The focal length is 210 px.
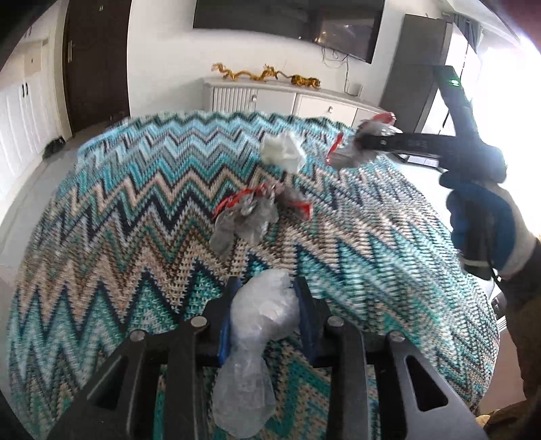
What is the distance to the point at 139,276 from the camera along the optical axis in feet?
0.452

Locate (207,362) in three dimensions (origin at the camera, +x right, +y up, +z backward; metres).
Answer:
(-0.022, -0.049, -0.062)

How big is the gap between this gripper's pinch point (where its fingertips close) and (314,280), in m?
0.051

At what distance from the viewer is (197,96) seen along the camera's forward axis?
1.278m

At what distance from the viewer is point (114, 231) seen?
16.0 centimetres

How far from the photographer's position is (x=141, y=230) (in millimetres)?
167

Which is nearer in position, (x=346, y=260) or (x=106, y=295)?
(x=106, y=295)

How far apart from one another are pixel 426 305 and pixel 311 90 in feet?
5.207

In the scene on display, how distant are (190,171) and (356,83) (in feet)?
6.917

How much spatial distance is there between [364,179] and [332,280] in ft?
0.652

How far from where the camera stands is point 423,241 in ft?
0.714

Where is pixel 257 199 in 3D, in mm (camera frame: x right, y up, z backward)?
(-9, 25, -183)

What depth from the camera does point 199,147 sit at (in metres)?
0.282

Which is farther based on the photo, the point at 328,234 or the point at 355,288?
the point at 328,234

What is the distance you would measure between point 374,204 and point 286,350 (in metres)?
0.215

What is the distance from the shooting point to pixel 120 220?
17.0cm

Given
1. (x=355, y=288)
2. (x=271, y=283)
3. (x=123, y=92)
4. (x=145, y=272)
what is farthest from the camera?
(x=123, y=92)

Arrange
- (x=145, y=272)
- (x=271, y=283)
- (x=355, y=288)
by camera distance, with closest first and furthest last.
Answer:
(x=271, y=283)
(x=145, y=272)
(x=355, y=288)

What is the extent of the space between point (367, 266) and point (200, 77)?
1615mm

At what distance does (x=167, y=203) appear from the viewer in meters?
0.194

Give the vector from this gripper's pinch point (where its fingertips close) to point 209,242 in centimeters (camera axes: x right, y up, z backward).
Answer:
(-4.8, 2.3, -3.7)

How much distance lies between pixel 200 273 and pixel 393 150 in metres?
0.208

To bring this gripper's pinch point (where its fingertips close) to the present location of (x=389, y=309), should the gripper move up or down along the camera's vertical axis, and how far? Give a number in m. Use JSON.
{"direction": "down", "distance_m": 0.037}

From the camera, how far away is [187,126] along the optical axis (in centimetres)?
33.0

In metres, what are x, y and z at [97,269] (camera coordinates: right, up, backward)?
(-0.146, -0.035, -0.131)

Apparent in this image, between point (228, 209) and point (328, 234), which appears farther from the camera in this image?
point (328, 234)

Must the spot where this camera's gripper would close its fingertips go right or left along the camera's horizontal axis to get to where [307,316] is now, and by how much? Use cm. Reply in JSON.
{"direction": "right", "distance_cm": 1.8}
